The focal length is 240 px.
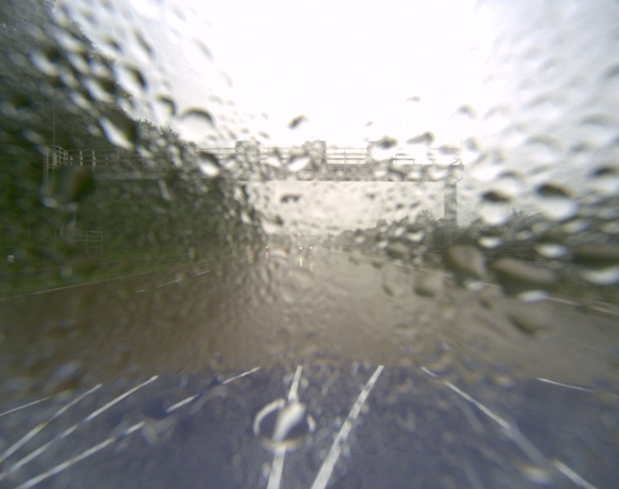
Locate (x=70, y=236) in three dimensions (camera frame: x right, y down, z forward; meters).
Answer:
(-13.94, -0.46, 13.41)

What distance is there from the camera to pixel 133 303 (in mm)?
6920

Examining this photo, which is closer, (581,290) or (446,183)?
(581,290)

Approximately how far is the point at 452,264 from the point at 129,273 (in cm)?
1804

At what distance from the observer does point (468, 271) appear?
1109 centimetres

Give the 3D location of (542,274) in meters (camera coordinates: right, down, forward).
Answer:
(7.14, 0.93, 7.72)

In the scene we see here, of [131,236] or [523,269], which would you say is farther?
[131,236]

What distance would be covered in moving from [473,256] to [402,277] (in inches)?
178

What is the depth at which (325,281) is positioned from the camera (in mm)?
9954

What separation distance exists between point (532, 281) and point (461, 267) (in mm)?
3867

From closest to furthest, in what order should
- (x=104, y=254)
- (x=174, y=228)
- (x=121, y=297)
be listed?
(x=121, y=297) < (x=104, y=254) < (x=174, y=228)

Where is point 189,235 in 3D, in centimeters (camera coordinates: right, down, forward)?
(-1589, -124, 3111)

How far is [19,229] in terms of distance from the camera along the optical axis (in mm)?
11436

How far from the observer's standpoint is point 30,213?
1443 centimetres

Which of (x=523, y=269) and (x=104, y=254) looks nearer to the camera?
(x=523, y=269)

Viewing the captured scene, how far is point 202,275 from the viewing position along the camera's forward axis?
42.6 ft

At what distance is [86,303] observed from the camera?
22.9ft

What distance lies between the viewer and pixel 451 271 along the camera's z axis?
38.6ft

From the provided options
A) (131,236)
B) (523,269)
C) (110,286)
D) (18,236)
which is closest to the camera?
(523,269)

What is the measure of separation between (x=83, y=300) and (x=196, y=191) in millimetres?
50928

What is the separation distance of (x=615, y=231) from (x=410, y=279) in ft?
102

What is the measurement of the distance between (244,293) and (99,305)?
13.5 feet

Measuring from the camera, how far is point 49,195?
16250mm
